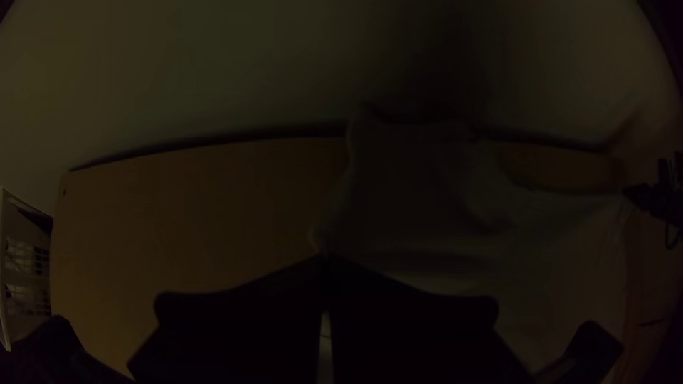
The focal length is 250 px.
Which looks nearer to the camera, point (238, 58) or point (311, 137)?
point (238, 58)

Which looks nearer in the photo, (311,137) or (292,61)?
(292,61)

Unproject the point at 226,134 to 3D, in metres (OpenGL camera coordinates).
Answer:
(-0.099, 0.061, -0.227)

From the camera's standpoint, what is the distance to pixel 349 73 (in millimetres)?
182

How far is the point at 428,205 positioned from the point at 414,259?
0.042m

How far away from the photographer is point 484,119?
23.7cm

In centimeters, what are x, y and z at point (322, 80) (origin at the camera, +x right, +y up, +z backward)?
(-0.3, 9.4, -18.6)

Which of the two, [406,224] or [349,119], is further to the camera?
[349,119]

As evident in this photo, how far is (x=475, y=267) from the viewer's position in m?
0.161

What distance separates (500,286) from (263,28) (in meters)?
0.267

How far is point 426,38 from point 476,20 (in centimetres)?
4.8

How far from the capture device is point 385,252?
0.160 m

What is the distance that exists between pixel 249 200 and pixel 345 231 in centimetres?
8.1

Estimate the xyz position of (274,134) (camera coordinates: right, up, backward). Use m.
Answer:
(-0.050, 0.060, -0.233)

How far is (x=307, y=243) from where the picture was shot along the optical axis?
173 millimetres

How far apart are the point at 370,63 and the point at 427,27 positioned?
0.056 meters

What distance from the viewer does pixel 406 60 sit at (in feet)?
0.556

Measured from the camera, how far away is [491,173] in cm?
18.3

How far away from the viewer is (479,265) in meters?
0.161

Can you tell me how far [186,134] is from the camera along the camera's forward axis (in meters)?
0.215

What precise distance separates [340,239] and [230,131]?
153 millimetres
